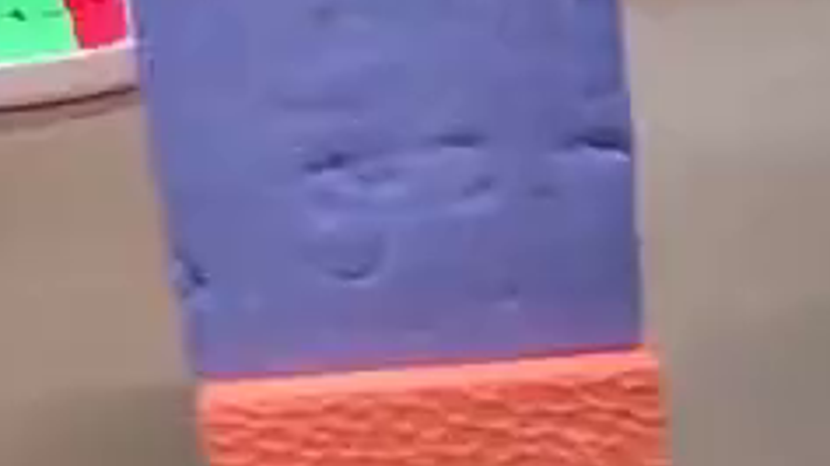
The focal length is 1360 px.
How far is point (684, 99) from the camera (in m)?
0.451
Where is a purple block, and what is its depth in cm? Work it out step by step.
Location: (383, 82)
Endpoints: (149, 123), (624, 84)
Size in pixels = sqrt((624 - 149)**2 + (123 - 84)**2) = 477 px
Physical size ~ 5.8 cm
Distance = focal length * physical size / size in pixels = 1360 * 5.8 / 477 = 16.5 cm
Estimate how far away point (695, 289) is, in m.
0.318
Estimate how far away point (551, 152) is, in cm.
16.5
